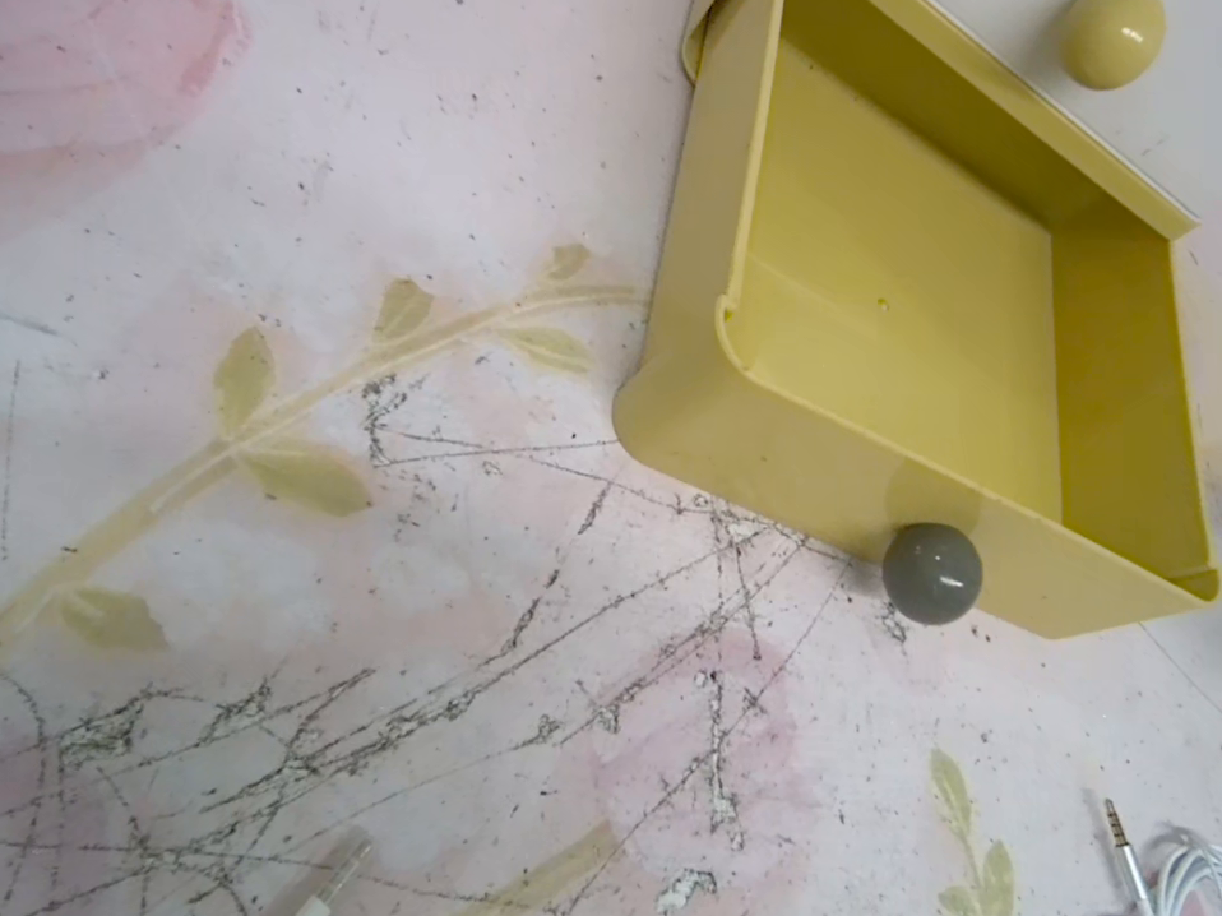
Q1. Is the dark grey ball knob located at (933, 561) lost if only the left half of the frame is kept?
A1. yes

Q2. To separate the yellow knob located at (1120, 14) from the dark grey ball knob located at (933, 561) by inserting the gripper between them, on which side of the yellow knob located at (1120, 14) does it enter in the image, left or right?
A2. left

Q3. Sweeping your gaze down the frame from its upper edge, which would you notice first, the dark grey ball knob located at (933, 561) or the yellow knob located at (1120, 14)?
A3. the yellow knob

